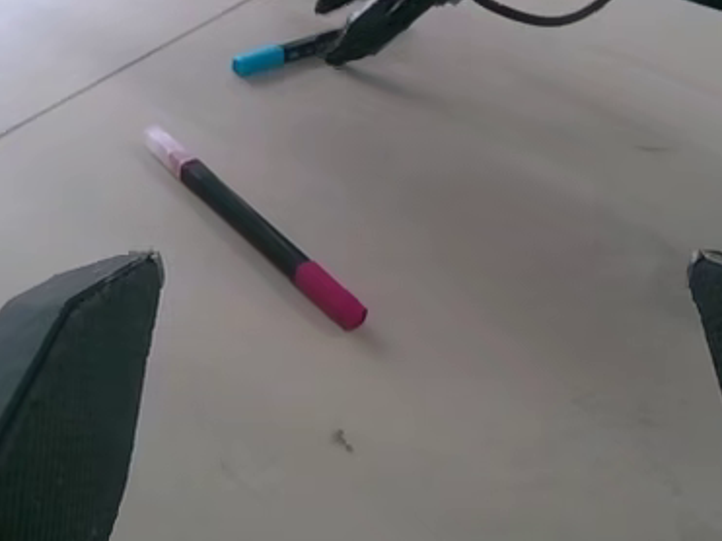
<question>Say the depth of the pink-ended pen @ (x=252, y=230).</question>
<answer>12.0 inches</answer>
<question>Does the spot at pixel (x=557, y=123) lie beyond 30 inches of the camera?</question>
<answer>nope</answer>
<question>how far away is the spot at pixel (x=600, y=413) from the camera in this shot</question>
<answer>10.5 inches</answer>
<question>How much distance separates the camera from the spot at pixel (x=508, y=376)?</question>
<answer>10.7 inches</answer>
